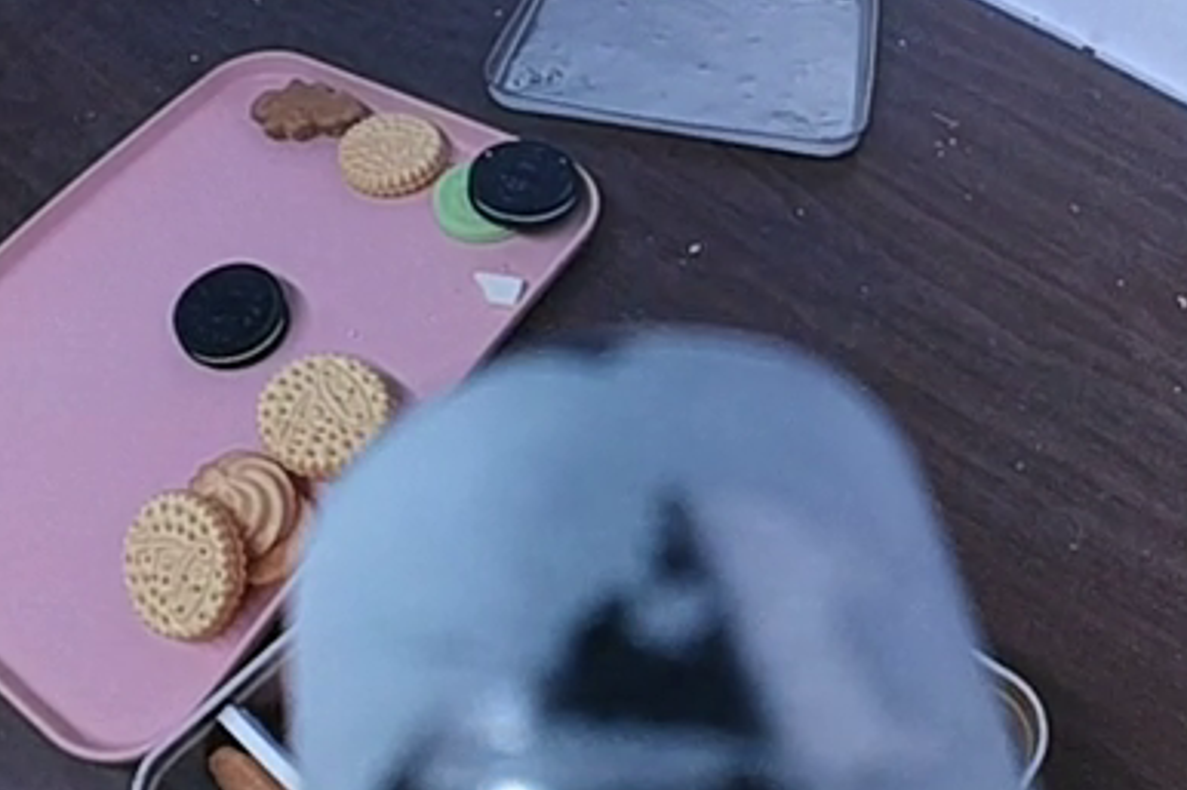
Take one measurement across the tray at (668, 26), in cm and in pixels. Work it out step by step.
Real size ≈ 18.8 cm
Opposite edges: (521, 3), (871, 57)
Size in pixels = √((871 - 521)² + (57 - 3)²) = 354 px
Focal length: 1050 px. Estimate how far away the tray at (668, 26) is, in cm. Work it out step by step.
Depth = focal length · real size / size in pixels = 1050 · 18.8 / 354 = 55.8 cm
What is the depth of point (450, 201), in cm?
43.1
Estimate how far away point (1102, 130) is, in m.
0.51
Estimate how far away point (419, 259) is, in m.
0.42
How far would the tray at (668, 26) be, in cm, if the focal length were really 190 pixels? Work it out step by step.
Depth = focal length · real size / size in pixels = 190 · 18.8 / 354 = 10.1 cm
